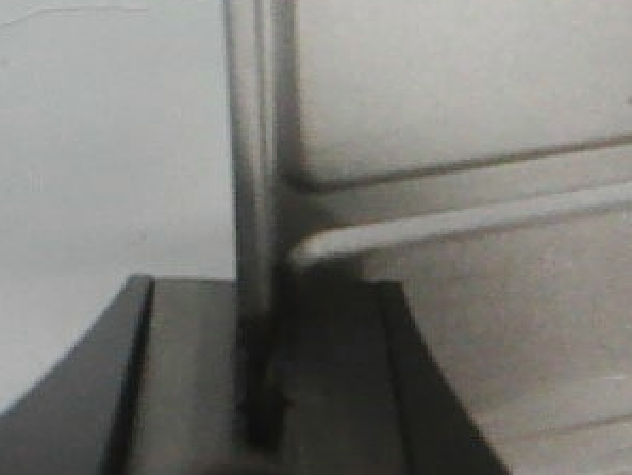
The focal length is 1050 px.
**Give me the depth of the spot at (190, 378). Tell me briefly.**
It's roughly 10.2 cm from the lens.

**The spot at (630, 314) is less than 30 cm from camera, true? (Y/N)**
Y

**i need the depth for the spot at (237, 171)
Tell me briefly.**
Depth: 11.5 cm.

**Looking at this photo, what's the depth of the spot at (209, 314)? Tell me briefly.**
Looks like 11.3 cm.

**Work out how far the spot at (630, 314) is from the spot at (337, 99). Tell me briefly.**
Straight line: 6.0 cm.

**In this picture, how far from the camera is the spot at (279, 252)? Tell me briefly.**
Depth: 11.9 cm.

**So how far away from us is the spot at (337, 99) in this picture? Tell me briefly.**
About 12.8 cm.

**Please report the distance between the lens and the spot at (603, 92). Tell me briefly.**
That's 14.3 cm.

